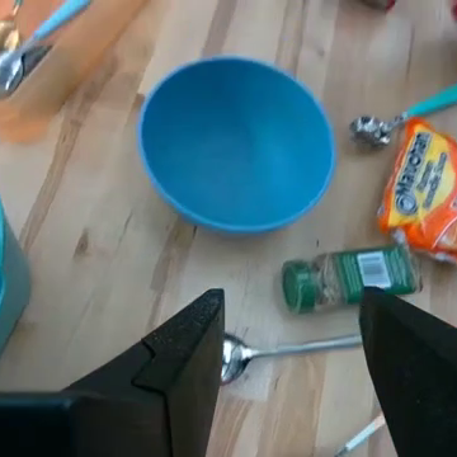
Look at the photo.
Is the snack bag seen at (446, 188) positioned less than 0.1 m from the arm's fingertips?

Nope.

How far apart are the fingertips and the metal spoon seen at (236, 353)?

~22.4 cm.

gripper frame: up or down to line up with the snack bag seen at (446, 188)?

Down.

